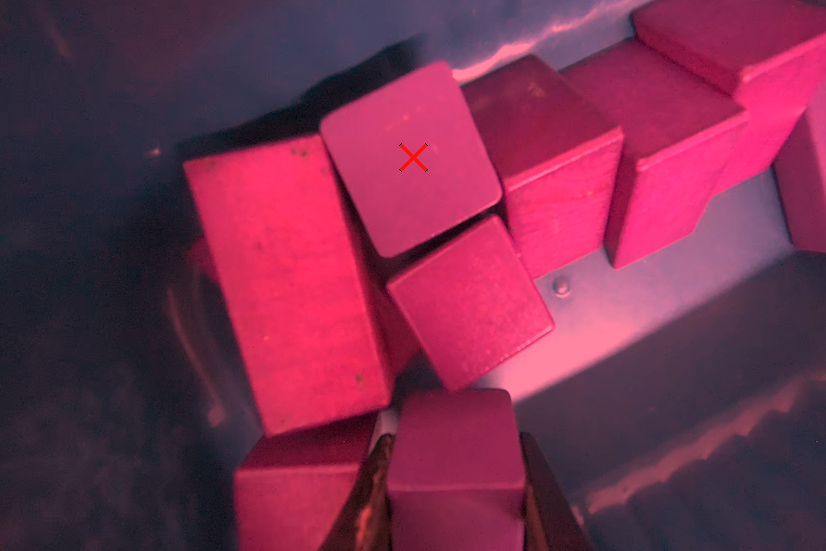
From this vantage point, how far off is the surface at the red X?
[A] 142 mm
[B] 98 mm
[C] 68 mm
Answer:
C
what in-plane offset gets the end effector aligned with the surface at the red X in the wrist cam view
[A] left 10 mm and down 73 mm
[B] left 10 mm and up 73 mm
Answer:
B
